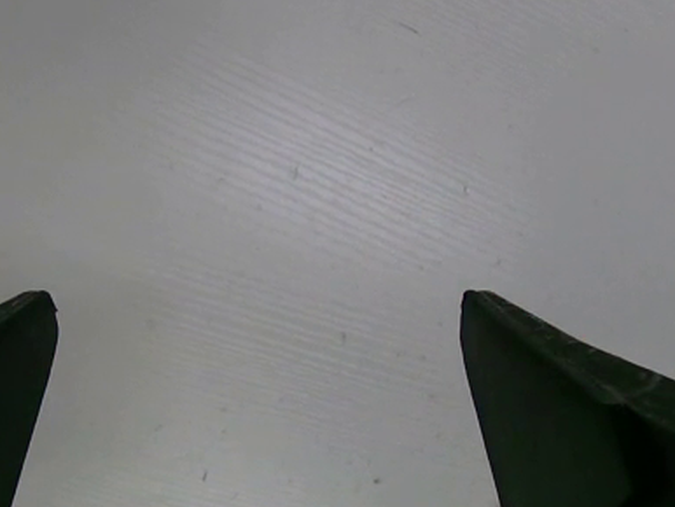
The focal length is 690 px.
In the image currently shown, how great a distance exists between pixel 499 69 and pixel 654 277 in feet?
0.487

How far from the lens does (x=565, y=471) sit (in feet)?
0.331

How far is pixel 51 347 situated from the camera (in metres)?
0.145

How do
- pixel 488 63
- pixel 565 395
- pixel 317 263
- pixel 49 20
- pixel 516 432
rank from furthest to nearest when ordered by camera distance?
pixel 488 63 → pixel 317 263 → pixel 49 20 → pixel 516 432 → pixel 565 395

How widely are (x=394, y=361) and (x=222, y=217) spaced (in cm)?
10.9

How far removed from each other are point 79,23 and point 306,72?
9.9 centimetres

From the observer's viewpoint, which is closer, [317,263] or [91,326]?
[91,326]

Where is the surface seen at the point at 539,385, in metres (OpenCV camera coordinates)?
(0.031, 0.020, 0.109)

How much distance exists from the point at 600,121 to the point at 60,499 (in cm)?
31.8

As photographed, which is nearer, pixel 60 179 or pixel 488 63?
pixel 60 179

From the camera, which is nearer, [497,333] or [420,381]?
[497,333]

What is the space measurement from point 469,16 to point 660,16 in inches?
4.66

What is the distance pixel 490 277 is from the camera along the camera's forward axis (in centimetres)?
34.9

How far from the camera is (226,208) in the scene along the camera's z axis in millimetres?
295

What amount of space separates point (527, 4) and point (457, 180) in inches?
3.77

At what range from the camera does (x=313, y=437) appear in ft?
1.052

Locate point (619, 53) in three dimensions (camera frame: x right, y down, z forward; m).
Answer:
(0.148, -0.105, 0.368)

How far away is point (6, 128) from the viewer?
25.8 cm

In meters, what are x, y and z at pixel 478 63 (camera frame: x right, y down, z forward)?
(0.068, -0.092, 0.336)

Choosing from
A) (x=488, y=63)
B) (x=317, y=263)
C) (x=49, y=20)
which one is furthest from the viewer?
(x=488, y=63)

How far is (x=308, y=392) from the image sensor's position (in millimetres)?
318

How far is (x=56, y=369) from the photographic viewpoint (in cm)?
27.3

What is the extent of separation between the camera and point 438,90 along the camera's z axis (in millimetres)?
329
